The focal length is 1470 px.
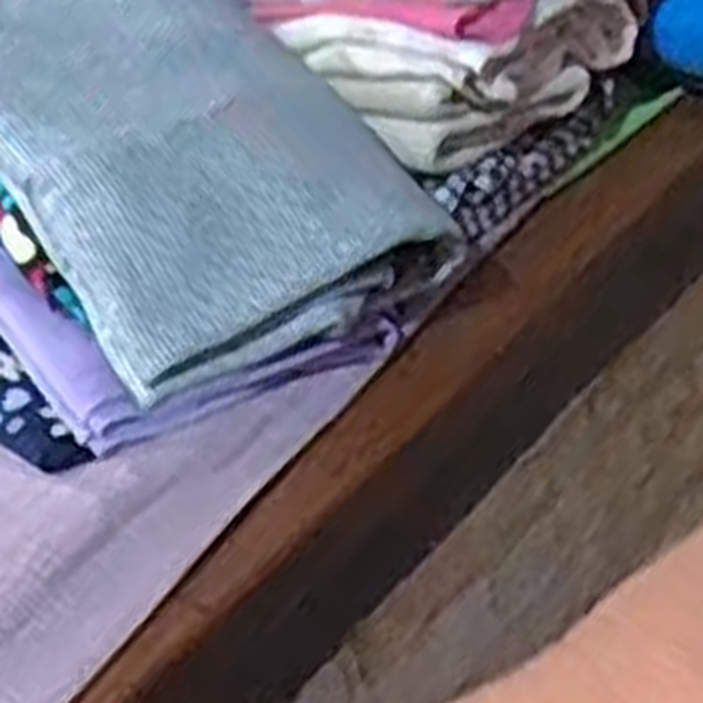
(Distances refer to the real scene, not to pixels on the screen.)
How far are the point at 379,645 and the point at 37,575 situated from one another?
0.28 meters

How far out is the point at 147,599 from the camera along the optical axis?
0.56 metres

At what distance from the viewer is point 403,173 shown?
682 millimetres

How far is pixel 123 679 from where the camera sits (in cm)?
54.6

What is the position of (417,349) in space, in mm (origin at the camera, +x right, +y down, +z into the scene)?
(31, -1, 685)

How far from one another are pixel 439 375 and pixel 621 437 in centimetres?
30.5

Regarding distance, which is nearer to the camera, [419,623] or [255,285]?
[255,285]

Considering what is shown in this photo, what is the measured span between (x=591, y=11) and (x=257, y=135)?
21.5cm

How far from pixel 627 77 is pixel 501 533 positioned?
10.89 inches

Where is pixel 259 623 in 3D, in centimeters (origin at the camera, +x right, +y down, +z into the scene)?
(-3.9, 11.9, 64.4)

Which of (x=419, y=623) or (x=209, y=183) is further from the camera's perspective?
(x=419, y=623)

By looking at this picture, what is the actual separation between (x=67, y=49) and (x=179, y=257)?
0.490ft

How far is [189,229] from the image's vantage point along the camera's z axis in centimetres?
62.8

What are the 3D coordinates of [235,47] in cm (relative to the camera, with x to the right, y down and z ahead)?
(-5.4, -14.4, 71.6)

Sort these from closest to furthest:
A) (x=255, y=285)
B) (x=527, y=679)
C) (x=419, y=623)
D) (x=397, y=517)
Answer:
(x=527, y=679) → (x=255, y=285) → (x=397, y=517) → (x=419, y=623)

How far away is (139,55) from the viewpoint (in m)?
0.71

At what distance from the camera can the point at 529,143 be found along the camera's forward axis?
29.48 inches

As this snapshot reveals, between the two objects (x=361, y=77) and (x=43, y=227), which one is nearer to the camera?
(x=43, y=227)

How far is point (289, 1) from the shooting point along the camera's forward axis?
2.502 ft

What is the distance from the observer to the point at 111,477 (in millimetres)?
601

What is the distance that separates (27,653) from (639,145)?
452mm

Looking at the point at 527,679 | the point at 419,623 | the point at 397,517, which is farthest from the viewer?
the point at 419,623

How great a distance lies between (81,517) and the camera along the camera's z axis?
58.6 centimetres
